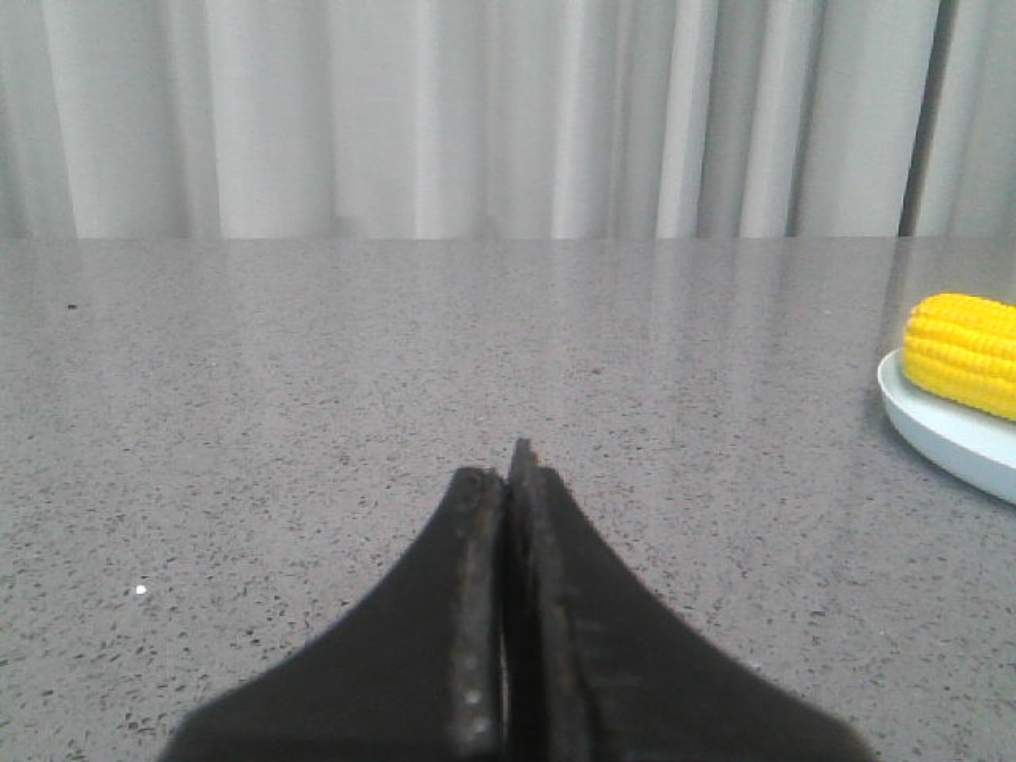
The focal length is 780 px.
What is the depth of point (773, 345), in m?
0.478
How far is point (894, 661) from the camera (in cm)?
22.8
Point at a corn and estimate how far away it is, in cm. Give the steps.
Location: (961, 334)
Edges: (955, 401), (976, 297)
Size in the image = √((976 − 955)² + (401 − 297)²) = 106 px
Physical size ≈ 5.2 cm
Distance = focal length × physical size ÷ size in the image = 780 × 5.2 ÷ 106 = 38.3 cm
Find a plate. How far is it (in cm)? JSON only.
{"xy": [940, 437], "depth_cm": 31.7}
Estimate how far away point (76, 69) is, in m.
0.664
